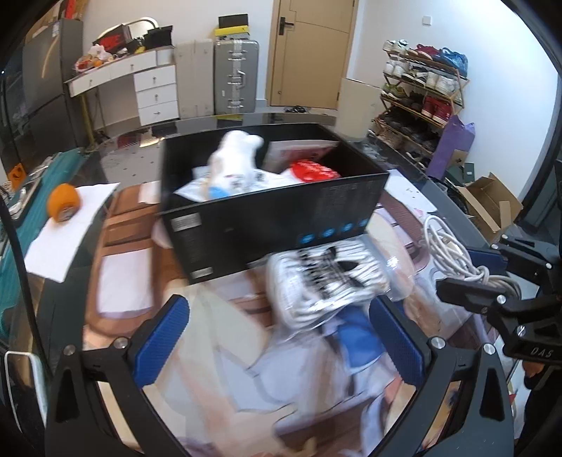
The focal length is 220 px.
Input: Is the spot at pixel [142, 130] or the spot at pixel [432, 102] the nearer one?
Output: the spot at pixel [142, 130]
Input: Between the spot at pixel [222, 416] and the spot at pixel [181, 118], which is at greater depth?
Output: the spot at pixel [181, 118]
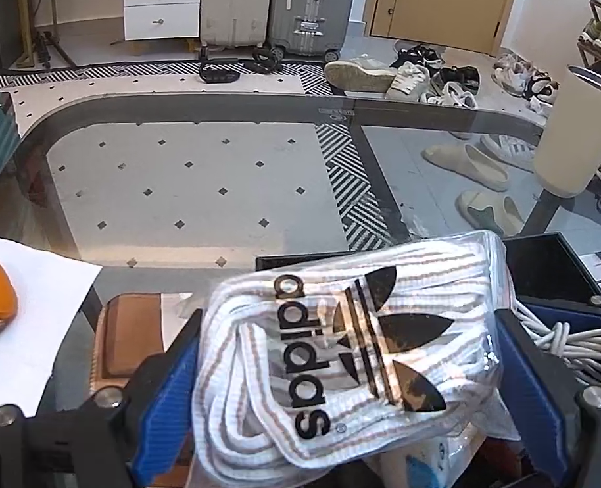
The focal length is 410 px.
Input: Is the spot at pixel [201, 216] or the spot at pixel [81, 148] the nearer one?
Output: the spot at pixel [201, 216]
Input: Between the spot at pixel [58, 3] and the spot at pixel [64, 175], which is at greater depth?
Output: the spot at pixel [58, 3]
